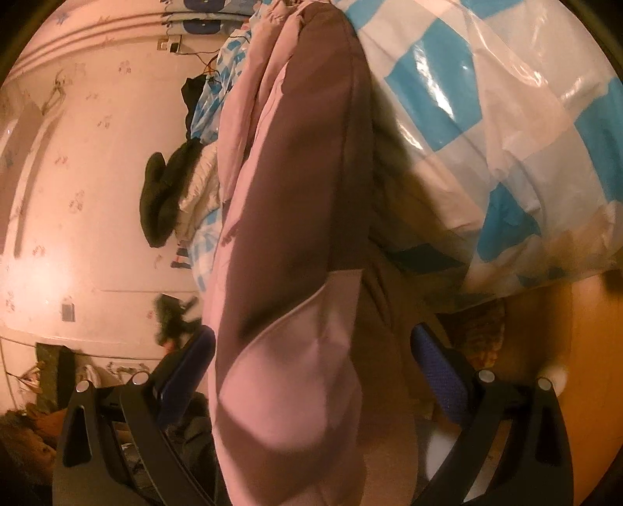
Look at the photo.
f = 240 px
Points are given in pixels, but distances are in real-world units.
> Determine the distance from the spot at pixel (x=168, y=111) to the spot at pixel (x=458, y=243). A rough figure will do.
159 centimeters
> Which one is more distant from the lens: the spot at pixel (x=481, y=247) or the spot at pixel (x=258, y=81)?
the spot at pixel (x=258, y=81)
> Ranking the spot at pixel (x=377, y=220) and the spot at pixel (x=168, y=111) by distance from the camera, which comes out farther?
the spot at pixel (x=168, y=111)
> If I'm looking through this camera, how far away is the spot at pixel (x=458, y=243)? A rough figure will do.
13 centimeters
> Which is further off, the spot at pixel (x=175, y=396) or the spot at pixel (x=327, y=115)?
the spot at pixel (x=327, y=115)
